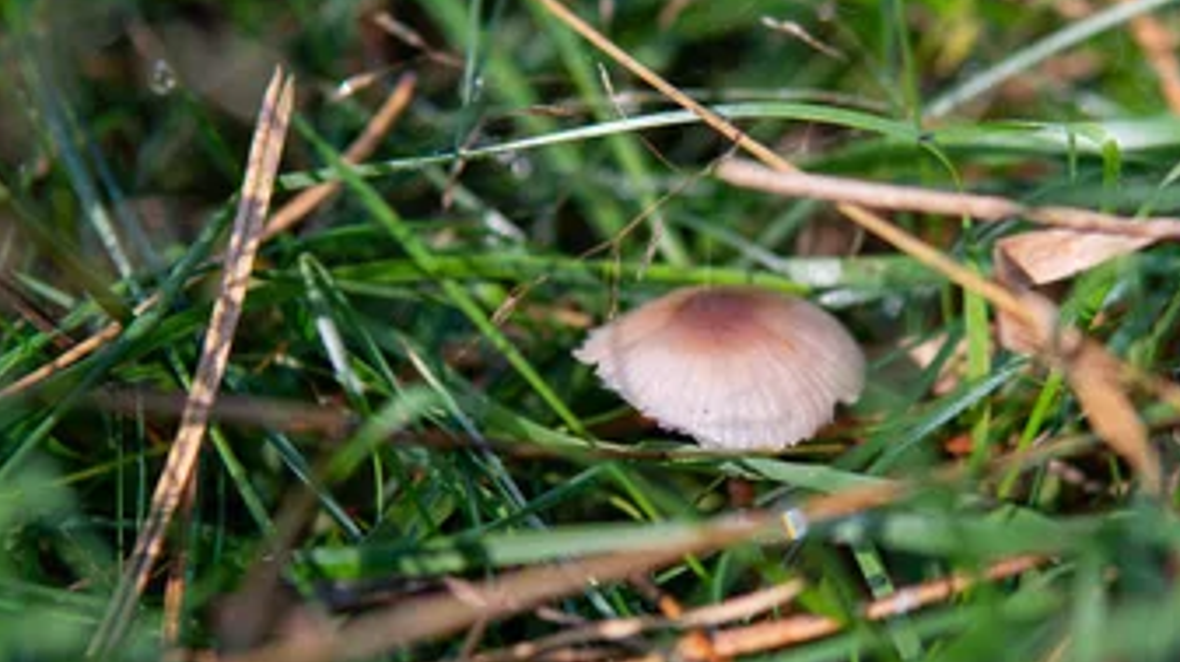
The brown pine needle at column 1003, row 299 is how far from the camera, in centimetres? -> ~14 centimetres
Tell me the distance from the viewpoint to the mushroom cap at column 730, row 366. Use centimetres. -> ~15 centimetres
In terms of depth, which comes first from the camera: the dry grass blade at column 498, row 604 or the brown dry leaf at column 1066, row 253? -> the dry grass blade
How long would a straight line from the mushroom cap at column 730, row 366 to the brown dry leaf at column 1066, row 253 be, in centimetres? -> ~3 centimetres
